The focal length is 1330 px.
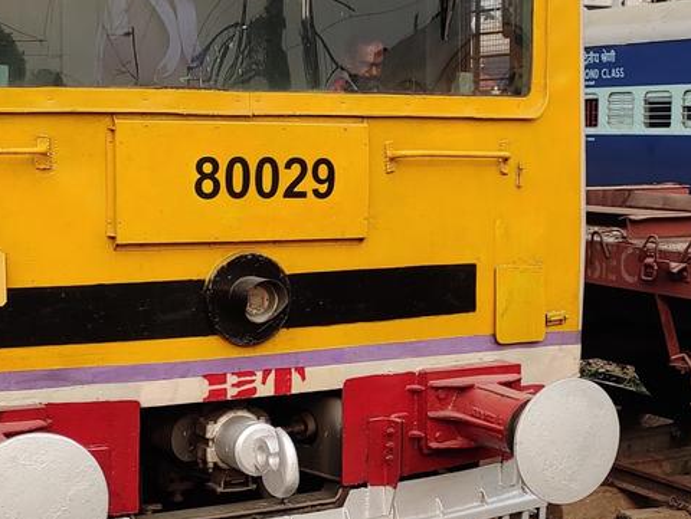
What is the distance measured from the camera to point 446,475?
15.3ft

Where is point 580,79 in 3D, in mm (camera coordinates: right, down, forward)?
(860, -660, 4854)

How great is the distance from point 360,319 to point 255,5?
3.56 feet

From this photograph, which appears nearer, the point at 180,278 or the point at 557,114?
the point at 180,278

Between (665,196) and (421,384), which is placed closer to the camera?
(421,384)

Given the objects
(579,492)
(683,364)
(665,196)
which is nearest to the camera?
(579,492)

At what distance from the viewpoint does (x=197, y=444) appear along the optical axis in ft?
13.9

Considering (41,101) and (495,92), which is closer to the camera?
(41,101)

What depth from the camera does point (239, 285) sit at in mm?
4073

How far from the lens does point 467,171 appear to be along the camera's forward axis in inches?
183

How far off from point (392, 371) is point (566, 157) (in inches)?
42.5

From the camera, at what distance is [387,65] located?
14.6ft

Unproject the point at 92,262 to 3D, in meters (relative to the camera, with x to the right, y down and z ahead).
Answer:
(-0.75, 0.01, 3.93)

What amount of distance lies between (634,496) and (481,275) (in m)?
3.43

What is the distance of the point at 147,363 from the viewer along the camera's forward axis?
4.04 m

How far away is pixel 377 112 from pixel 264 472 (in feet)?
4.05

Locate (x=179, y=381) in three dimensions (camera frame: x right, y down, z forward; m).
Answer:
(-0.51, 0.37, 4.10)

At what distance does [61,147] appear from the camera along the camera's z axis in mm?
3862

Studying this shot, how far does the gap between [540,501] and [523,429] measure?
47cm

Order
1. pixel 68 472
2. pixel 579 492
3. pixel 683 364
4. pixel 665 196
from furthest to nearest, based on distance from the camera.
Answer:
pixel 665 196 > pixel 683 364 > pixel 579 492 > pixel 68 472

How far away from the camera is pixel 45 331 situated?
12.8 ft

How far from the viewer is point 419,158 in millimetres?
4498

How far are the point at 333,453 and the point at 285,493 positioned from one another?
617mm
